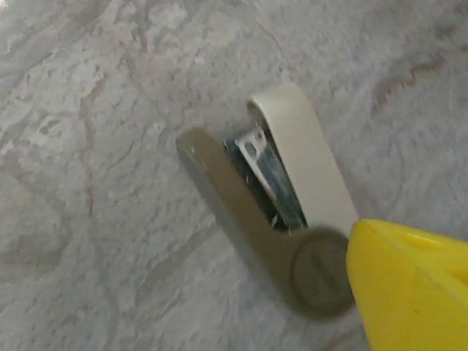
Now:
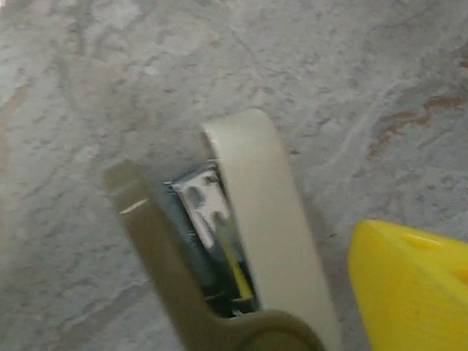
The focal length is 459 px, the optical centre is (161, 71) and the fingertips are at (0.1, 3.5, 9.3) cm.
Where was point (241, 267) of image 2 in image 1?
[289, 198]
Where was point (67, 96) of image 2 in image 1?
[136, 85]
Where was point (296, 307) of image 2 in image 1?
[331, 219]
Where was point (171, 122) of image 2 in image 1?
[218, 99]
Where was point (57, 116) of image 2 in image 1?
[130, 101]
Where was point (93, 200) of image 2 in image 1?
[164, 164]
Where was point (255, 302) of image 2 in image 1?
[302, 221]
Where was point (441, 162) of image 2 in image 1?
[427, 113]
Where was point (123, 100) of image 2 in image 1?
[180, 84]
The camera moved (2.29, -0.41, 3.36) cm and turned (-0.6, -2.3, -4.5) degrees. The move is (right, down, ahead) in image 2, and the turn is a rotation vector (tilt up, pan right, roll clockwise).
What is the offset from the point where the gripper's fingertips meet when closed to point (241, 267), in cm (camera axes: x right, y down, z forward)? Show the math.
Match in image 1: (289, 198)
Lens distortion: small
Corrected for the turn = (289, 198) rotated by (0.6, 2.3, 4.5) degrees = (298, 205)
Shift in y = 205 - 267 = -62 px
Pixels from centre = 205 - 71 = 134 px
Depth = (focal length · move down - pixels from centre · move ahead) / shift = (459 · (-0.41) - 134 · 3.36) / (-62) = (-188.19 - 450.24) / (-62) = -638.43 / (-62) = 10.3 cm
Right of the camera = (x - centre x) · depth / focal length = (241 - 161) · 10.3 / 459 = 1.8 cm
Down from the camera = (y - centre y) · depth / focal length = (267 - 71) · 10.3 / 459 = 4.4 cm
From the fingertips = (right, down, depth) - fingertips = (1.8, 4.4, 10.3) - (0.1, 3.5, 9.3) = (1.7, 0.9, 1.0) cm
Between the fingers? maybe
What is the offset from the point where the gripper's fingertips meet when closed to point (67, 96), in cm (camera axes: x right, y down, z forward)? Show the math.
Match in image 1: (136, 85)
Lens distortion: small
Corrected for the turn = (136, 85) rotated by (0.6, 2.3, 4.5) degrees = (154, 79)
Shift in x = 154 - 67 = 87 px
Pixels from centre = 154 - 161 = -7 px
Depth = (focal length · move right - pixels from centre · move ahead) / shift = (459 · 2.29 - (-7) · 3.36) / 87 = (1051.11 - (-23.52)) / 87 = 1074.63 / 87 = 12.4 cm
Right of the camera = (x - centre x) · depth / focal length = (67 - 161) · 12.4 / 459 = -2.5 cm
Down from the camera = (y - centre y) · depth / focal length = (96 - 71) · 12.4 / 459 = 0.7 cm
From the fingertips = (right, down, depth) - fingertips = (-2.5, 0.7, 12.4) - (0.1, 3.5, 9.3) = (-2.6, -2.8, 3.1) cm
Between the fingers? no
